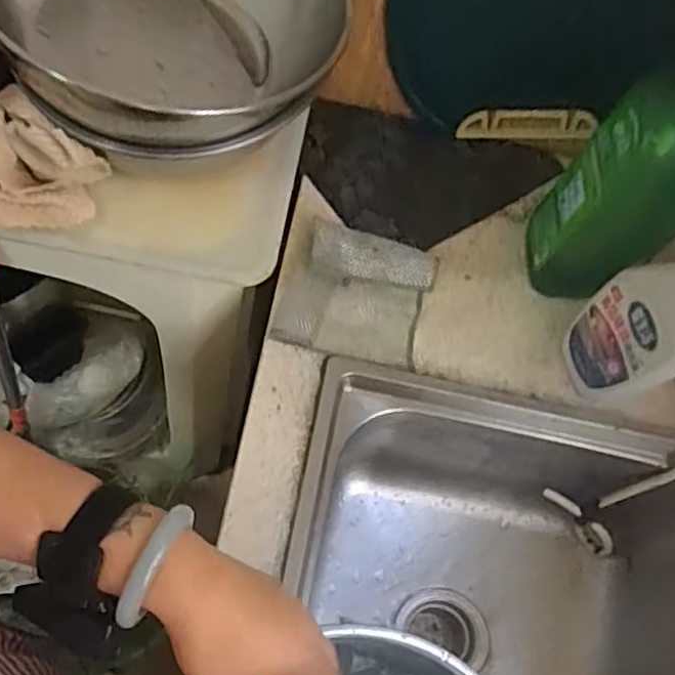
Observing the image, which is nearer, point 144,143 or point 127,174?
point 144,143

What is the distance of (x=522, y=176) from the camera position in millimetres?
835

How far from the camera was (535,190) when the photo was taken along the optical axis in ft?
2.676

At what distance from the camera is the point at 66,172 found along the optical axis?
593 millimetres

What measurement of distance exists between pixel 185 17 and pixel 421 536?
603 millimetres

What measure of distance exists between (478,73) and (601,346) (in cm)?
31.3

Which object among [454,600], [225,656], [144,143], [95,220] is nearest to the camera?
[225,656]

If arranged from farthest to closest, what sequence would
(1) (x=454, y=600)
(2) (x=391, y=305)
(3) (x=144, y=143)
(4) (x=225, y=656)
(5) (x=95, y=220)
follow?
(1) (x=454, y=600)
(2) (x=391, y=305)
(5) (x=95, y=220)
(3) (x=144, y=143)
(4) (x=225, y=656)

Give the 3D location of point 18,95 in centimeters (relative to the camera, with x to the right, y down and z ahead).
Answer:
(-25.4, -18.5, 53.7)

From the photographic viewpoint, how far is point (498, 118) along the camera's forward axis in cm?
81.6

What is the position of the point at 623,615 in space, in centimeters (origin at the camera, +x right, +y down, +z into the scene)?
(31.5, 31.8, 76.8)

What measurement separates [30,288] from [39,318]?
0.042 metres

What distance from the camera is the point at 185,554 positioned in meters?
0.337

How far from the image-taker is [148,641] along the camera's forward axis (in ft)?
3.232

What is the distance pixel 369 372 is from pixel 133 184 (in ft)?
0.930

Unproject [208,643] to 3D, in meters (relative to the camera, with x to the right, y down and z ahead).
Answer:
(-0.068, 0.164, 0.325)

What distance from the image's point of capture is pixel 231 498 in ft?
1.954

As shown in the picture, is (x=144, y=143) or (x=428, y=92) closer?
(x=144, y=143)

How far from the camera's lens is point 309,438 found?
63.7 cm

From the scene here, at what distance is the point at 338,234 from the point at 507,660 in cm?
52.2

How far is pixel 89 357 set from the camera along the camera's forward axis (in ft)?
3.252

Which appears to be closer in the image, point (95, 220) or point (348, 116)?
point (95, 220)

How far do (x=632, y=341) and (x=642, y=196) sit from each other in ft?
0.385
